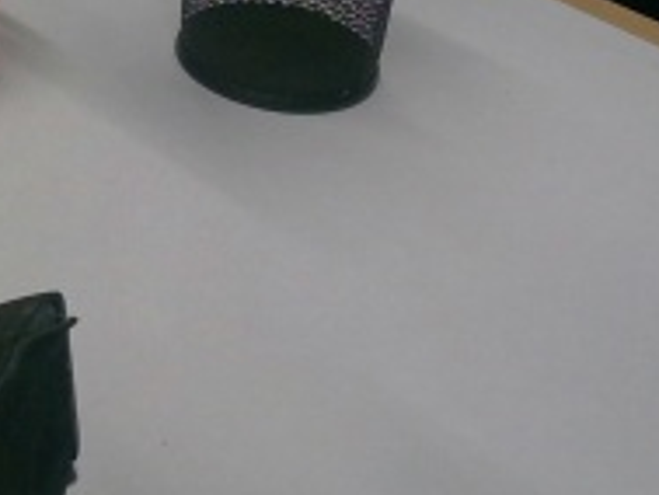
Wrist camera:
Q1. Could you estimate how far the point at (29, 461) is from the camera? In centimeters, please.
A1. 7.8

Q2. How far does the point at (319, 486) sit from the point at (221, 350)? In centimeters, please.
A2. 4.5

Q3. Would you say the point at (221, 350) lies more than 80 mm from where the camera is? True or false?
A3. True.

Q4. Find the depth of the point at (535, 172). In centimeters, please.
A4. 29.1

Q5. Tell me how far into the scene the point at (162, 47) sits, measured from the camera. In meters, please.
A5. 0.311

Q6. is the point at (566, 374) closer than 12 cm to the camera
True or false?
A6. False.

